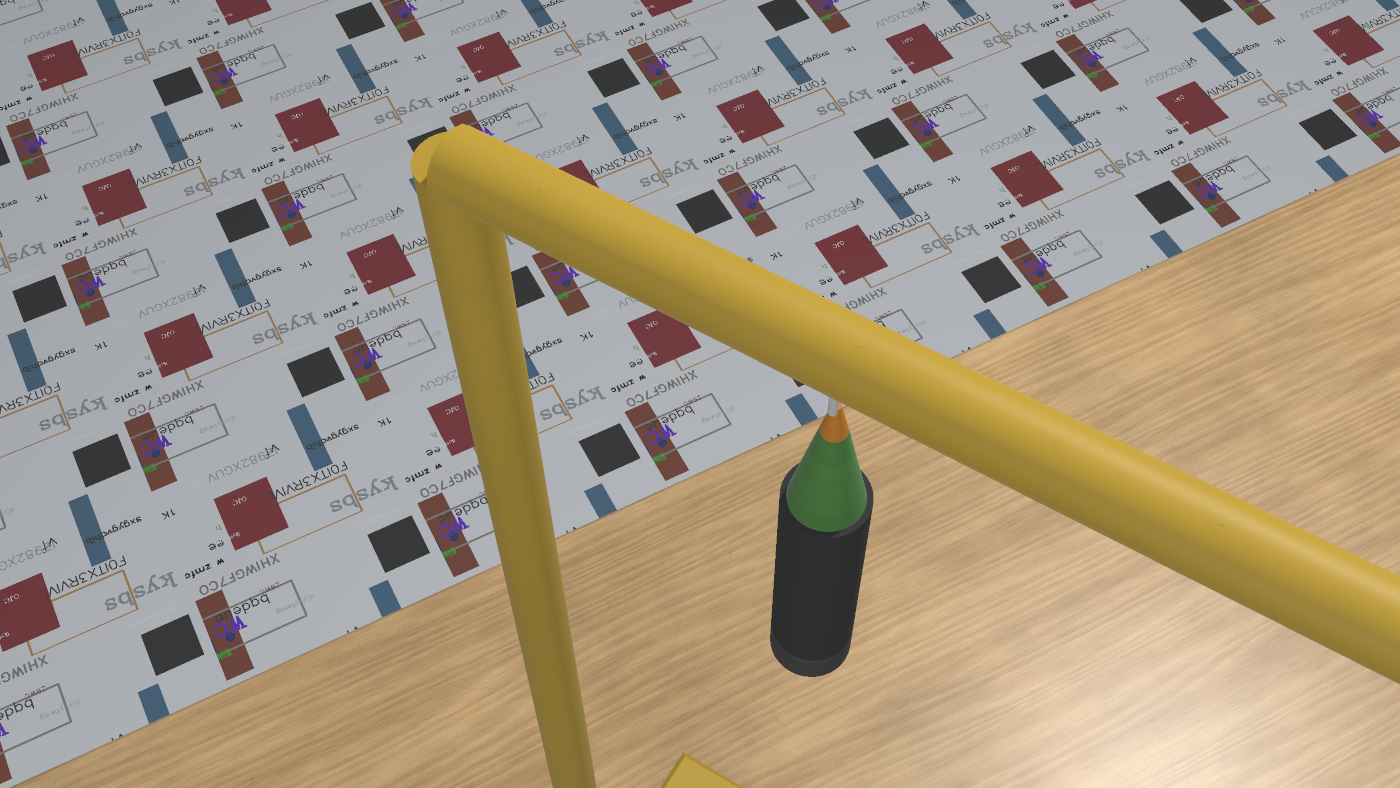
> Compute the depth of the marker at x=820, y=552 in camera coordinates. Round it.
about 28 cm
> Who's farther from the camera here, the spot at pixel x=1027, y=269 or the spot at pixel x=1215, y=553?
the spot at pixel x=1027, y=269
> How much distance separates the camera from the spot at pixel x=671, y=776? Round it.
about 67 cm
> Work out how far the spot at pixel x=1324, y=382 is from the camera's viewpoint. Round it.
about 79 cm
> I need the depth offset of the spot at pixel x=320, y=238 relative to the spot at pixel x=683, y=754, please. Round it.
about 122 cm
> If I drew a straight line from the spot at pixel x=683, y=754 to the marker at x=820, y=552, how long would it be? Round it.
about 42 cm
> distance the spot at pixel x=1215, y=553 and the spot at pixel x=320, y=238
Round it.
about 176 cm
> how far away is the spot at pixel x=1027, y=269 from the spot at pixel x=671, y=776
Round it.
about 128 cm
